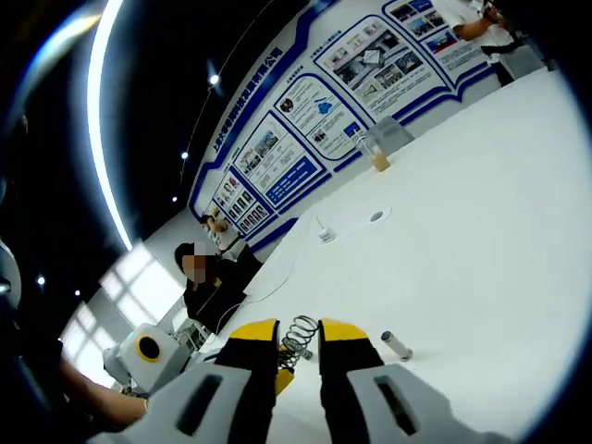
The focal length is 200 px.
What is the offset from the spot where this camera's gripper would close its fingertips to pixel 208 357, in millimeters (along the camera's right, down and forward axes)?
(-95, 68, 23)

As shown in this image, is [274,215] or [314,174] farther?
[274,215]

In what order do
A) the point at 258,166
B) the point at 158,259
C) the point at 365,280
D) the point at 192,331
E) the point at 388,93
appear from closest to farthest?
the point at 365,280 < the point at 388,93 < the point at 192,331 < the point at 258,166 < the point at 158,259

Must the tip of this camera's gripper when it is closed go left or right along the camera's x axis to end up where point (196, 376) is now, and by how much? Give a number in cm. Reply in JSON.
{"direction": "left", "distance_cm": 3.9}

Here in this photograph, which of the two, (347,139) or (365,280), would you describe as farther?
(347,139)

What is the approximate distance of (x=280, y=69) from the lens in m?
1.73

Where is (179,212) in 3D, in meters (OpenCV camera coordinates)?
(-3.196, -0.442, 4.504)

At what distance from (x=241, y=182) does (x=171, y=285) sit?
3033mm

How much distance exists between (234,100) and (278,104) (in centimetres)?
74.5

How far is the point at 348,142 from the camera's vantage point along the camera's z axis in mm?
2036

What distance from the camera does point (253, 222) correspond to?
3.67m

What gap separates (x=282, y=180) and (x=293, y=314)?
2.54 m

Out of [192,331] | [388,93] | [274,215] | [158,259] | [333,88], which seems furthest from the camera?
[158,259]

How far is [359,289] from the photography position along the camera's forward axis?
32.6cm

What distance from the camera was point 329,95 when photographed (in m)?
1.75

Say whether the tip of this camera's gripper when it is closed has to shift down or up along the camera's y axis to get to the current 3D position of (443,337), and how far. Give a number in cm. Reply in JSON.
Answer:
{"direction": "down", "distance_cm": 5.4}

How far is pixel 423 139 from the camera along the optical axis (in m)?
0.69

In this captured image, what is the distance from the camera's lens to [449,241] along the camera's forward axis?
0.23 meters

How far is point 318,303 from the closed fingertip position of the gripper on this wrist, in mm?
275

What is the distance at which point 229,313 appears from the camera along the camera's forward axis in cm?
70.7

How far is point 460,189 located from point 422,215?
4.11 inches

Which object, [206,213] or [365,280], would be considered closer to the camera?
[365,280]

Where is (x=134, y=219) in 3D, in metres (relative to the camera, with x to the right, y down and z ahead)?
(-3.750, -0.207, 3.254)

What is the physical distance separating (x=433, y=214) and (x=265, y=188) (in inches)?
113.46

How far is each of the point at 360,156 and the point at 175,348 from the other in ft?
7.61

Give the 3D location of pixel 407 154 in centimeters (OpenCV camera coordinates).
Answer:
(46.7, -32.3, 70.3)

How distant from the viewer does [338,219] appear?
71.7 cm
